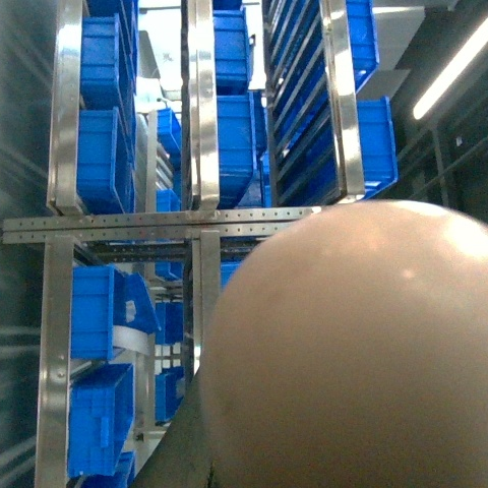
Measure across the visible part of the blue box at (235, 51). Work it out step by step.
Actual span ≈ 15.1 cm
Edges: (214, 53), (250, 51)
Span in the image = √((250 - 214)² + (53 - 51)²) = 36 px
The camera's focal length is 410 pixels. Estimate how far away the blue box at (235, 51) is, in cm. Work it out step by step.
Depth = focal length · actual span / span in the image = 410 · 15.1 / 36 = 172.0 cm
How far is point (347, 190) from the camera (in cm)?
152.5
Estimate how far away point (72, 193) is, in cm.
156.2
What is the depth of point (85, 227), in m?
1.646
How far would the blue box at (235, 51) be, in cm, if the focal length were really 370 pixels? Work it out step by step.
Depth = focal length · actual span / span in the image = 370 · 15.1 / 36 = 155.2 cm
